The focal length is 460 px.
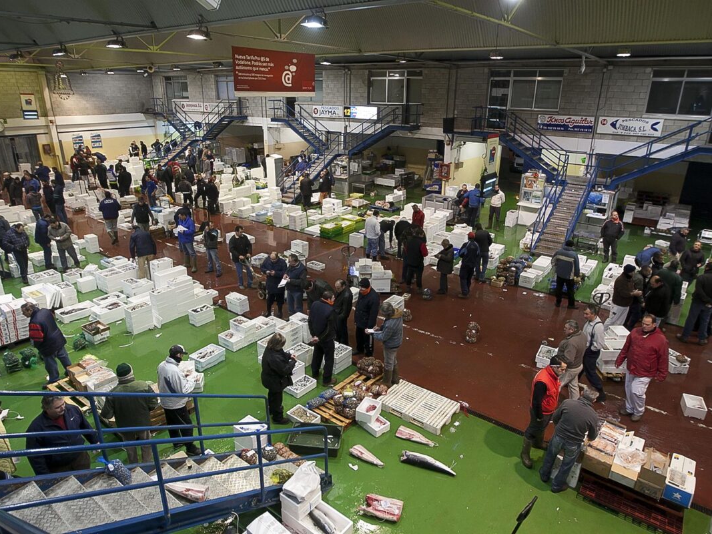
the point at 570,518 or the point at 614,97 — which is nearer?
the point at 570,518

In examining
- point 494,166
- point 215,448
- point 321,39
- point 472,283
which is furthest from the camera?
point 494,166

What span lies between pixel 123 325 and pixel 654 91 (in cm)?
1898

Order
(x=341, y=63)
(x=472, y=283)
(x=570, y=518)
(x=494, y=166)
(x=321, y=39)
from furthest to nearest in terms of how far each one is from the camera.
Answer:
(x=341, y=63), (x=494, y=166), (x=321, y=39), (x=472, y=283), (x=570, y=518)

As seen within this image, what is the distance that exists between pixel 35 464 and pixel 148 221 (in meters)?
10.3

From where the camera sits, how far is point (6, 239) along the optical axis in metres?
11.5

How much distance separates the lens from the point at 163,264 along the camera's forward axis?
11490mm

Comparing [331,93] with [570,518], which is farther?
[331,93]

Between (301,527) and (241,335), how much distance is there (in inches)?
191

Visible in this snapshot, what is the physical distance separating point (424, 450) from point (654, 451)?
292 cm

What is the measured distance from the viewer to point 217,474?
4.85 metres

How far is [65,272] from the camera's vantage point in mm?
12557

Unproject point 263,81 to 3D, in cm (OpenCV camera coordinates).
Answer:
(-214, -432, 1070)

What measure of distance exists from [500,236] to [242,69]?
33.8 ft

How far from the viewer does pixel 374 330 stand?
8181mm

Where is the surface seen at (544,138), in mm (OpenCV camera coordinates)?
(7916, -5387, 19357)

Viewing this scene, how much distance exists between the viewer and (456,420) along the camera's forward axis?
283 inches

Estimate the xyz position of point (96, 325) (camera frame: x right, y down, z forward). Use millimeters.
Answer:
(-5274, 1185, 9348)

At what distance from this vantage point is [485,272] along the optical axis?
1254 cm

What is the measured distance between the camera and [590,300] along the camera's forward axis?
36.7 feet

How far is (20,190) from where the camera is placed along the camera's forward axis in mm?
17344

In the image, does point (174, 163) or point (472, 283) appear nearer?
point (472, 283)

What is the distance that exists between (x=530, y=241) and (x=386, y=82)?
12.8m
